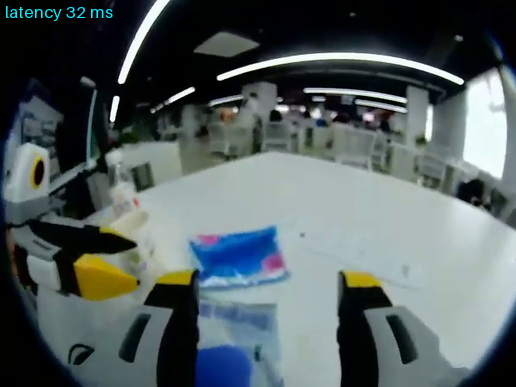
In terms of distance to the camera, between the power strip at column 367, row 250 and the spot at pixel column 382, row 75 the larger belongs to the spot at pixel column 382, row 75.
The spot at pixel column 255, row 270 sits 8.6 inches from the camera.
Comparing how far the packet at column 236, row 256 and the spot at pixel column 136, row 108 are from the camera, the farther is the spot at pixel column 136, row 108.
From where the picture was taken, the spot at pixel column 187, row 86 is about 155.9 inches away.
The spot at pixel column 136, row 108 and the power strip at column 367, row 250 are 214.7 inches apart.
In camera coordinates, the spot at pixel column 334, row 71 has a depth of 141.9 inches.
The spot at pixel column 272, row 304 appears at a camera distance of 5.9 inches.
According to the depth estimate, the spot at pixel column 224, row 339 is 4.9 inches from the camera.
